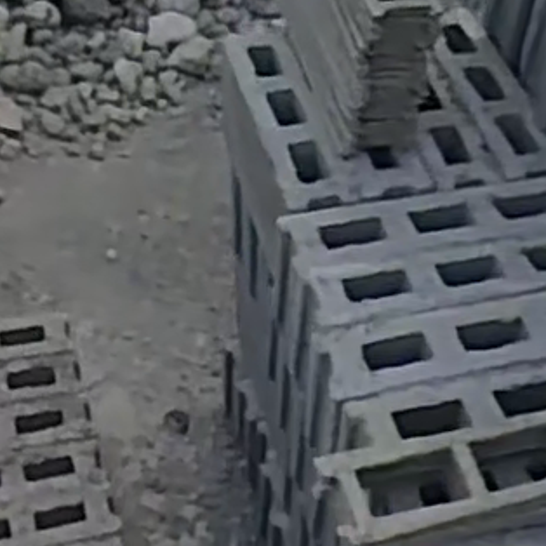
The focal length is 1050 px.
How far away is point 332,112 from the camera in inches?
57.05

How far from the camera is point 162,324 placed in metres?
2.334

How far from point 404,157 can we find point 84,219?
1328 mm

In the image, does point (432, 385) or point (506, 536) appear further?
point (432, 385)

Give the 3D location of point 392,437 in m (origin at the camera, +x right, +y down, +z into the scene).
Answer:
(0.122, 0.168, 1.070)

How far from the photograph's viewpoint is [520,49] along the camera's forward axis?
1553mm

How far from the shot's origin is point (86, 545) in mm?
1599

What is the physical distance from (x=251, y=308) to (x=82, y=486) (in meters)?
0.426

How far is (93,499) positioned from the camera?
1.658 metres

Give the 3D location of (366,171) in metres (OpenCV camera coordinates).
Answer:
(0.122, -0.132, 1.413)

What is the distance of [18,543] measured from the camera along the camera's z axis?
160.8cm

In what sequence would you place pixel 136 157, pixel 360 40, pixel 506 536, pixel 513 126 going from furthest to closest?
1. pixel 136 157
2. pixel 513 126
3. pixel 360 40
4. pixel 506 536

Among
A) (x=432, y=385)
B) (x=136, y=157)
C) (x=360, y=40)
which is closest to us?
(x=432, y=385)

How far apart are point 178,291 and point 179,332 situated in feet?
0.398

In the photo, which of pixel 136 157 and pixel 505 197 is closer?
pixel 505 197

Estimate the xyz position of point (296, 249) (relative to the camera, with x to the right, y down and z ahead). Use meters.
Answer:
(0.029, -0.028, 1.314)

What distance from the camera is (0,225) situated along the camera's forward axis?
2605 millimetres

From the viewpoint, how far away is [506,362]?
3.917 ft

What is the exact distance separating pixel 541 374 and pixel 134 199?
162.7 centimetres

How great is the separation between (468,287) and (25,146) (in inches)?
70.14

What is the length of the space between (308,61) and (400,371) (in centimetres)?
53.9

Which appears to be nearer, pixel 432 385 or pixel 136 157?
pixel 432 385

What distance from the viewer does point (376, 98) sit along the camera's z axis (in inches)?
53.98
